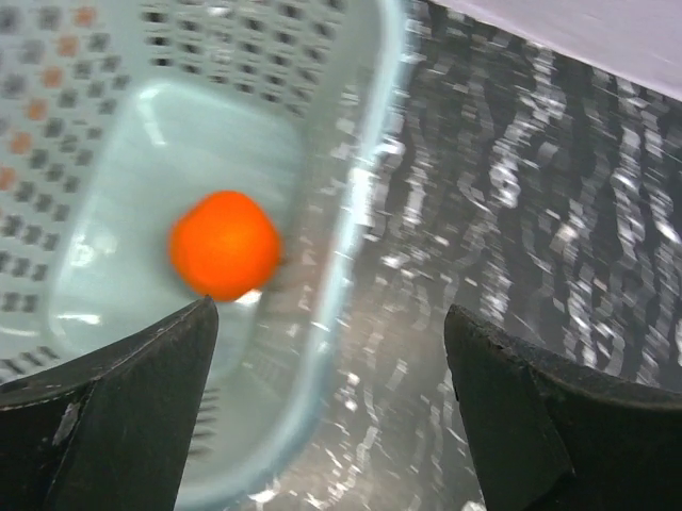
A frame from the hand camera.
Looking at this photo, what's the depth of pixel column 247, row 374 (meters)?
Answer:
0.301 meters
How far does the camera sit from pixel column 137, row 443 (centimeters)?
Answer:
9.1 centimeters
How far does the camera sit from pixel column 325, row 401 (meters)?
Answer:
0.349 meters
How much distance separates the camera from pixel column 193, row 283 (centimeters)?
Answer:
29.3 centimeters
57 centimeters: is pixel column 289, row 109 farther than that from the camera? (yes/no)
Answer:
no
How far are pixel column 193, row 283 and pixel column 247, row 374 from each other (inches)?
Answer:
3.0 inches
